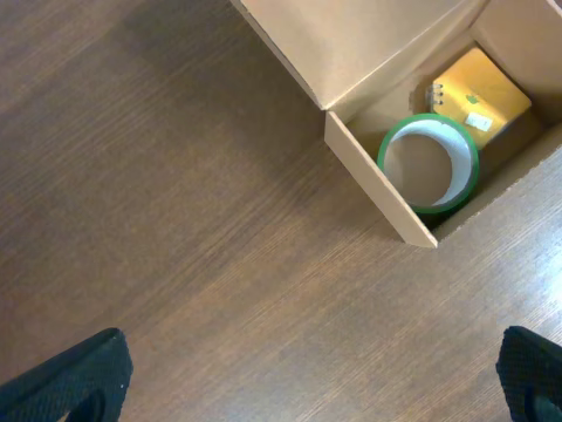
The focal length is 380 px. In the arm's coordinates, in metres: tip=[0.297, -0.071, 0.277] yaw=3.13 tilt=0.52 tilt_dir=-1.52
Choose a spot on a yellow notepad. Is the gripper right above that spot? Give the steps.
Yellow notepad: at (478, 99)
Where the gripper would land: (328, 263)
Offset right in the picture ≈ 0.142 m
Offset up in the picture ≈ 0.159 m
Picture right, in the arm's axes = (cos(yaw), sin(yaw)) = (cos(3.13), sin(3.13)) = (-1.000, 0.012)
Picture up, in the arm's axes = (-sin(yaw), cos(yaw)) = (-0.012, -1.000)
Move = offset right · picture right + offset up · picture up = 0.142 · (-1.000, 0.012) + 0.159 · (-0.012, -1.000) = (-0.144, -0.157) m
Target = tip + move = (0.297, -0.071) + (-0.144, -0.157) = (0.153, -0.228) m
Length of the move = √((-0.144)² + (-0.157)²) = 0.213 m
Lined up (within 0.02 m)? 0.213 ≥ 0.02, so no
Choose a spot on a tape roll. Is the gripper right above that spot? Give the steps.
Tape roll: at (431, 124)
Where the gripper would land: (328, 263)
Offset right in the picture ≈ 0.094 m
Offset up in the picture ≈ 0.130 m
Picture right, in the arm's axes = (cos(yaw), sin(yaw)) = (cos(3.13), sin(3.13)) = (-1.000, 0.012)
Picture up, in the arm's axes = (-sin(yaw), cos(yaw)) = (-0.012, -1.000)
Move = offset right · picture right + offset up · picture up = 0.094 · (-1.000, 0.012) + 0.130 · (-0.012, -1.000) = (-0.096, -0.129) m
Target = tip + move = (0.297, -0.071) + (-0.096, -0.129) = (0.201, -0.200) m
Length of the move = √((-0.096)² + (-0.129)²) = 0.161 m
Lined up (within 0.02 m)? 0.161 ≥ 0.02, so no
